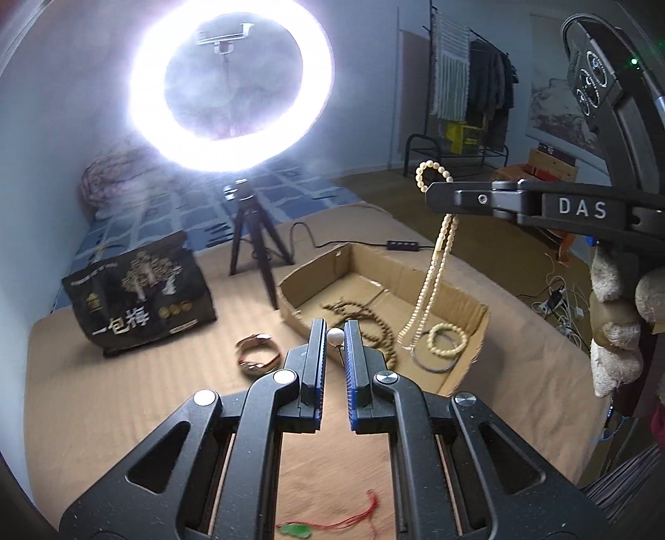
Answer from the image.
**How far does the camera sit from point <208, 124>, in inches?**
Roughly 10.5 in from the viewpoint.

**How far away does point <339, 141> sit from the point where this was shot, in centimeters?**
Around 177.9 cm.

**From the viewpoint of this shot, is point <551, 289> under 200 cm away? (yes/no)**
yes

